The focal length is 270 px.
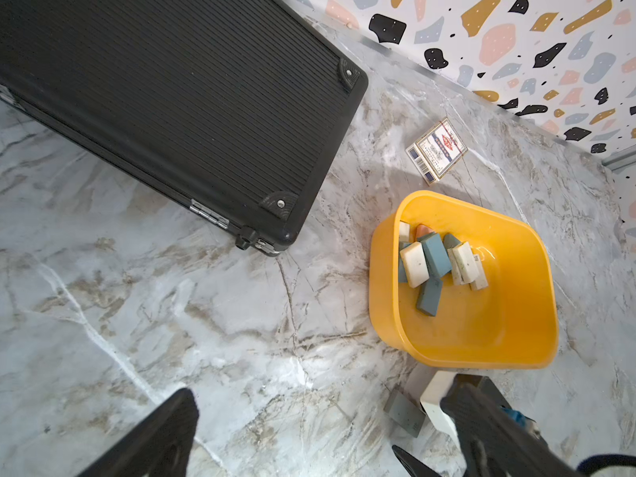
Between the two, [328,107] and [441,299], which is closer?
[328,107]

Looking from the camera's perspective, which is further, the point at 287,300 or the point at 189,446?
the point at 287,300

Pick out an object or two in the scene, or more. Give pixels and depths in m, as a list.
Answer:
- shallow yellow plastic storage box (497,318): 0.360 m
- big black ribbed case (163,107): 0.204 m
- small printed card pack (436,149): 0.366 m

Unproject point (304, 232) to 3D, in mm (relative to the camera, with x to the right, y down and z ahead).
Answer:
(-14, -5, 287)

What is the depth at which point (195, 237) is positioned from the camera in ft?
0.81

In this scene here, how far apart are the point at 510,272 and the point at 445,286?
0.11 m

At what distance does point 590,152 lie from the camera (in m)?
0.61

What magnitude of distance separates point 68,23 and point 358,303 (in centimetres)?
31.3

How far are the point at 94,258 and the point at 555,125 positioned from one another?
2.589 feet

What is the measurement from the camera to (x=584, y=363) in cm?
42.1

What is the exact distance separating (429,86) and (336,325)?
1.226ft

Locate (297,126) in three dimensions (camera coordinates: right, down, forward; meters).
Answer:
(-0.018, -0.092, 0.241)

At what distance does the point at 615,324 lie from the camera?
0.48 meters

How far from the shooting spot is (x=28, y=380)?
0.19 meters

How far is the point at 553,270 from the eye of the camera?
44.2 cm

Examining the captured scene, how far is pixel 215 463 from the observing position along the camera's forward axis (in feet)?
0.70

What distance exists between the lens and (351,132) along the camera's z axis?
340mm
